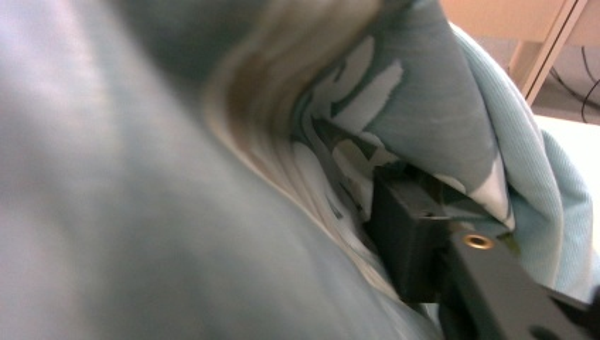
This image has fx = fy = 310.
the spot at column 387, row 14 further from lens than the spot at column 504, row 60
no
Depth to the spot at column 180, row 60, please. A rough figure will do.
The spot at column 180, row 60 sits about 63 mm away.
Checking: how far is the spot at column 419, row 206 from my camera right now? A rough figure will do.
I'd estimate 79 mm.
quick q: the spot at column 495, row 126 under 190 mm from the cam?
yes
